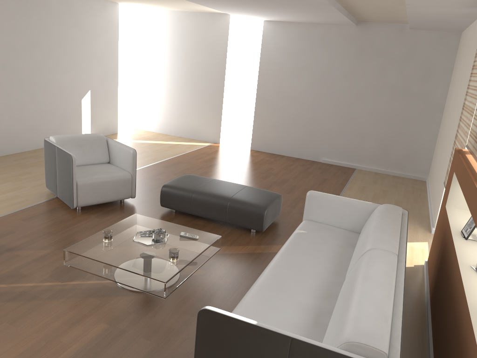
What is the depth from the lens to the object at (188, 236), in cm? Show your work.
Edges: (180, 234), (198, 238)
True size across the line of sight ≈ 16.3 cm
Size in the image = √((198 - 180)² + (238 - 234)²) = 18 px
Focal length ≈ 410 px
Distance from the camera = focal length · true size / size in the image = 410 · 16.3 / 18 = 371.3 cm
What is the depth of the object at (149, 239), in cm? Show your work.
Edges: (134, 236), (167, 241)
True size across the line of sight ≈ 27.4 cm
Size in the image = √((167 - 134)² + (241 - 236)²) = 33 px
Distance from the camera = focal length · true size / size in the image = 410 · 27.4 / 33 = 340.4 cm
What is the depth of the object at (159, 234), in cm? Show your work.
Edges: (152, 233), (166, 233)
True size across the line of sight ≈ 11.0 cm
Size in the image = 166 - 152 = 14 px
Distance from the camera = focal length · true size / size in the image = 410 · 11.0 / 14 = 322.1 cm
